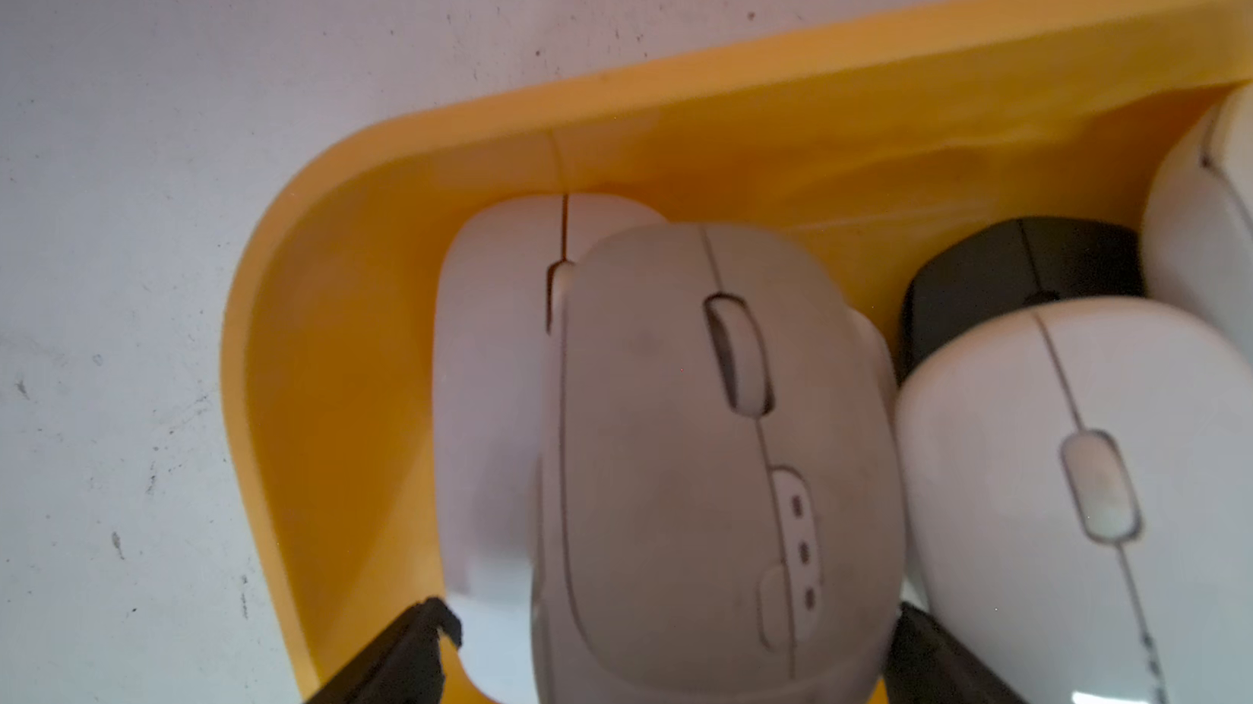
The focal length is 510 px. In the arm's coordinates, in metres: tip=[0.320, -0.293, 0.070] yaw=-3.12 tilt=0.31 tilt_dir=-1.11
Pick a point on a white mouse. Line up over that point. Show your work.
White mouse: pixel (1127, 560)
Going straight down, the gripper lands at: (660, 637)
Offset right in the picture ≈ 0.074 m
Offset up in the picture ≈ 0.021 m
Picture right, in the arm's axes = (cos(yaw), sin(yaw)) = (cos(-3.12), sin(-3.12)) = (-1.000, -0.022)
Picture up, in the arm's axes = (-sin(yaw), cos(yaw)) = (0.022, -1.000)
Move = offset right * picture right + offset up * picture up = 0.074 * (-1.000, -0.022) + 0.021 * (0.022, -1.000) = (-0.074, -0.023) m
Target = tip + move = (0.320, -0.293) + (-0.074, -0.023) = (0.246, -0.316) m
Distance to move = sqrt((-0.074)^2 + (-0.023)^2) = 0.077 m
Lined up before the move (within 0.02 m)? 0.077 >= 0.02, so no
